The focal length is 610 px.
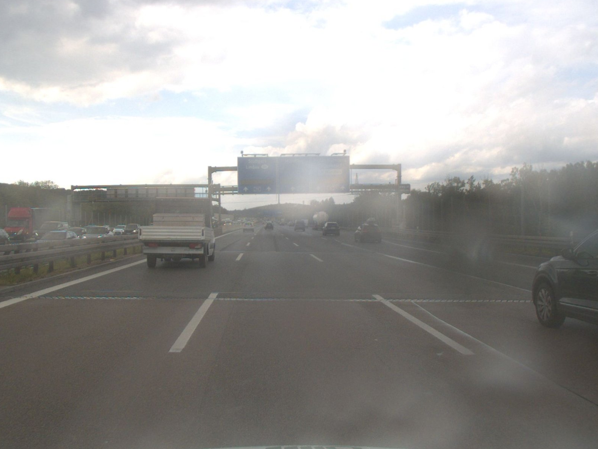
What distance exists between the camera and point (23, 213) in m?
59.8

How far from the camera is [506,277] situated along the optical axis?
17237 mm

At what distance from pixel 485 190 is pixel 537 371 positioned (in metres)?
44.2

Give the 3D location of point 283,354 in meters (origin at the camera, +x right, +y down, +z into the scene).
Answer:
(-0.17, 1.41, 6.97)

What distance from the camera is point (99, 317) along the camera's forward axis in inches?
370

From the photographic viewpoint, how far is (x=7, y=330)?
8.27 m

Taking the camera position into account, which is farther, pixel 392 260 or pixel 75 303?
pixel 392 260

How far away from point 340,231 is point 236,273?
56.8 metres

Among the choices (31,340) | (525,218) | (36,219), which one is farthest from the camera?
(36,219)

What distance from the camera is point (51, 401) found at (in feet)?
16.5

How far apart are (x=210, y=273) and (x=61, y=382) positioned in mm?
12354

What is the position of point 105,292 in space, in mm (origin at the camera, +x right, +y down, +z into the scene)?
(-3978, 1344, 12444)

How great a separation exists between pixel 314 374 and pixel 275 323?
9.92 feet

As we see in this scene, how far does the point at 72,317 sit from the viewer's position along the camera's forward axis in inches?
366

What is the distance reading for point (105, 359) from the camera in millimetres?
6614

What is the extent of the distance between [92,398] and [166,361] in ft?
4.29

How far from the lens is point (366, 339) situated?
25.5 feet

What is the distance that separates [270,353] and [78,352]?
2.17 m

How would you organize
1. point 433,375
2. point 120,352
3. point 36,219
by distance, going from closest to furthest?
point 433,375 < point 120,352 < point 36,219

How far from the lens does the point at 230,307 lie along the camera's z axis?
10.9 meters

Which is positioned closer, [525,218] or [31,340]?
[31,340]

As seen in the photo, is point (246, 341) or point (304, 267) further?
point (304, 267)

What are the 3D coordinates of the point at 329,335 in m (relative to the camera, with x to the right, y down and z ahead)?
(0.40, 1.41, 8.10)
